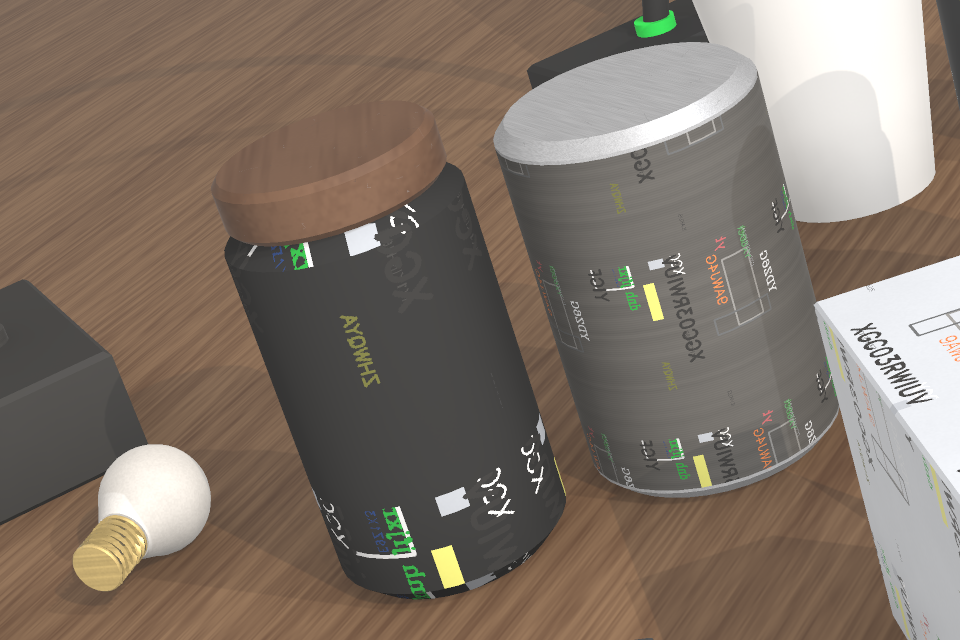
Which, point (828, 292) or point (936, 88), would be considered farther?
point (936, 88)

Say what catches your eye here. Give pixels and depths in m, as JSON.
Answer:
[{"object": "can", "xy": [670, 267], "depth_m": 0.540}, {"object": "jar", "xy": [390, 349], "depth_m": 0.529}]

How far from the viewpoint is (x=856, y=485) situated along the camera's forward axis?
1.819 feet

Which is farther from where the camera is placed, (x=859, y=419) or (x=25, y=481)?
(x=25, y=481)

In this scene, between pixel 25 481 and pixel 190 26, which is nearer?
pixel 25 481

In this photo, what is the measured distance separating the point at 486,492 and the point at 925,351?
6.29 inches

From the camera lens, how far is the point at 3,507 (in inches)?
27.19

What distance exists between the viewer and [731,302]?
0.547m

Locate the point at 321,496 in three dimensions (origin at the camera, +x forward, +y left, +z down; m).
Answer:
(0.564, 0.043, 0.048)

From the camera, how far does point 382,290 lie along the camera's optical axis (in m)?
0.523

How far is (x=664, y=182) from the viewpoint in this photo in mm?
531

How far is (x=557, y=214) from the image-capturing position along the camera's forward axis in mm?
544

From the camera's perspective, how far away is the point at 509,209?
2.697 ft

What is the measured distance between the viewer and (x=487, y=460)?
1.799 feet

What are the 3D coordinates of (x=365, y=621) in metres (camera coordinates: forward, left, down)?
(0.566, 0.031, 0.083)

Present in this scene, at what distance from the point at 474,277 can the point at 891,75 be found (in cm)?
21.8

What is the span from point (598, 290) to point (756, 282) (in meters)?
0.042

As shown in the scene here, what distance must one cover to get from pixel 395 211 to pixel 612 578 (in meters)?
0.114
